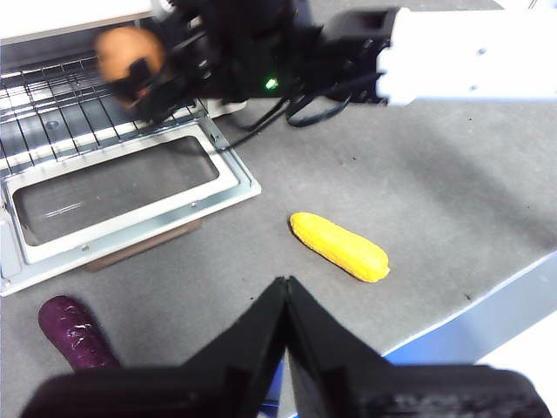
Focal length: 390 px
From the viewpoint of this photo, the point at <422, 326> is 46.8 cm away.
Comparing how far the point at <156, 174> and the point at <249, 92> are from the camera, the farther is the point at <156, 174>.
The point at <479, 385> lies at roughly 5.3 cm from the camera.
